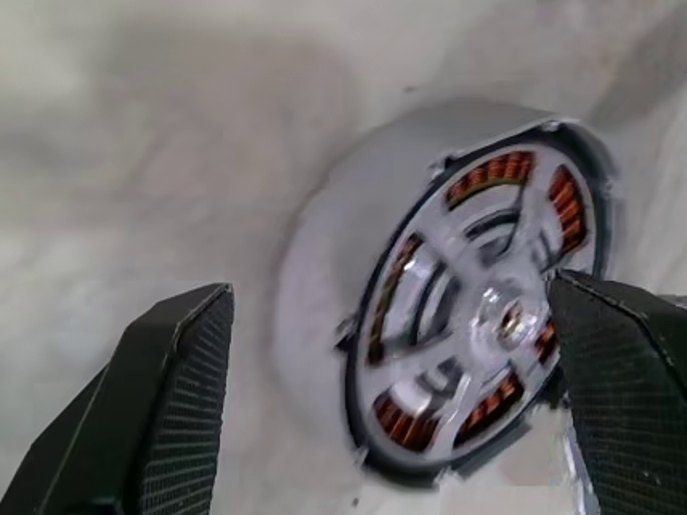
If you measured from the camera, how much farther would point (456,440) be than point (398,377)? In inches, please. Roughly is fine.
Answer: 1 inch
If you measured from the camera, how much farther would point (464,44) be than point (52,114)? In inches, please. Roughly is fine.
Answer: 2 inches
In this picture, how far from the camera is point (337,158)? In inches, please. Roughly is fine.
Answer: 5 inches
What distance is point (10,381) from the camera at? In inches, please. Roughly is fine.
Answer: 4 inches
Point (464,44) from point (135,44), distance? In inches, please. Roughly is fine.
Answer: 3 inches
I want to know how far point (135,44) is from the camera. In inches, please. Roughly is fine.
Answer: 4 inches
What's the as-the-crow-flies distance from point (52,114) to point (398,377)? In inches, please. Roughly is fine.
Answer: 3 inches
